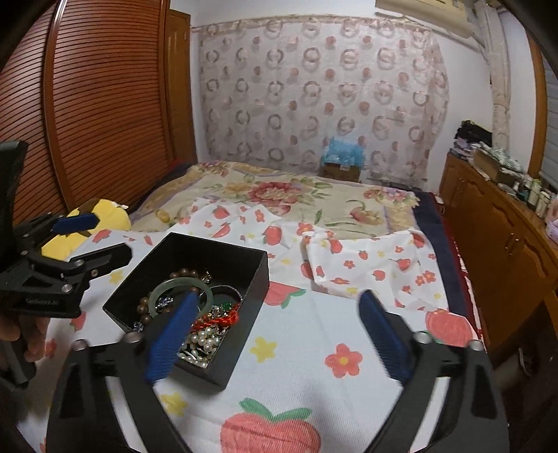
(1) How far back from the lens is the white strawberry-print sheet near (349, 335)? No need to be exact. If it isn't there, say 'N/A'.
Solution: 192 mm
